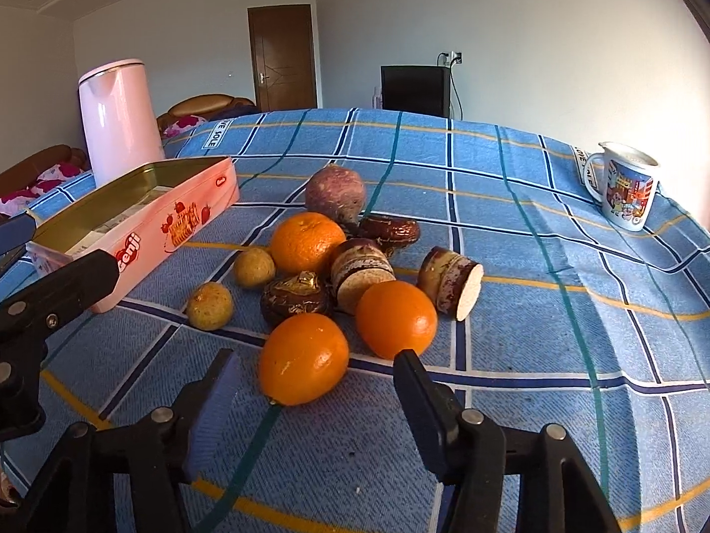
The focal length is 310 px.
**Relative to the purple-brown round fruit near <334, 191>, tell me if the tall pink kettle is right or left in the image.**
left

**Is the orange near <304, 358> less than 20 millimetres wide from edge to edge? Return a boolean.**
false

**In the picture, would the orange near <304, 358> be moved right or left to get to the TV?**
right

